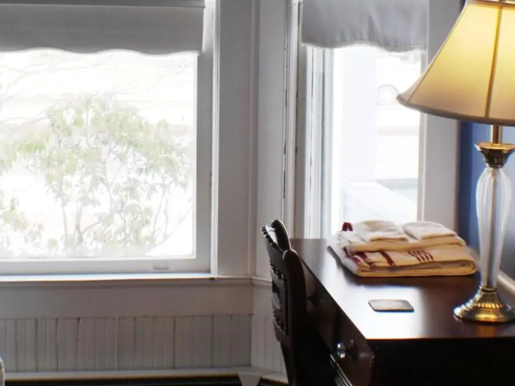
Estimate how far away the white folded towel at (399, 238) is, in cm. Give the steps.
Opposite edges: (334, 237), (456, 233)
Real size ≈ 30.8 cm
Apparent size = sqrt((456 - 334)^2 + (237 - 233)^2) = 122 px
Focal length ≈ 1030 px
Depth = focal length * real size / apparent size = 1030 * 30.8 / 122 = 260.0 cm
